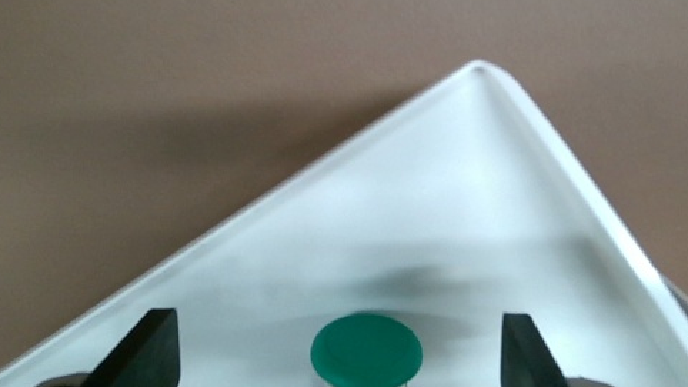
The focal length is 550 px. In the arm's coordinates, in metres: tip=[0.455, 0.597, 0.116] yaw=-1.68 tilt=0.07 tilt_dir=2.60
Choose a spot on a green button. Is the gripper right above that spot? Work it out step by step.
Green button: pixel (367, 353)
Where the gripper would land: (353, 274)
Offset right in the image ≈ 0.005 m
Offset up in the image ≈ -0.022 m
Image right, in the arm's axes = (cos(yaw), sin(yaw)) = (cos(-1.68), sin(-1.68)) = (-0.109, -0.994)
Image up, in the arm's axes = (-sin(yaw), cos(yaw)) = (0.994, -0.109)
Move = offset right × image right + offset up × image up = 0.005 × (-0.109, -0.994) + (-0.022) × (0.994, -0.109) = (-0.022, -0.003) m
New position = tip + move = (0.455, 0.597) + (-0.022, -0.003) = (0.433, 0.594) m
Length of the move = √((-0.022)² + (-0.003)²) = 0.022 m
Lined up (within 0.02 m)? 0.022 ≥ 0.02, so no
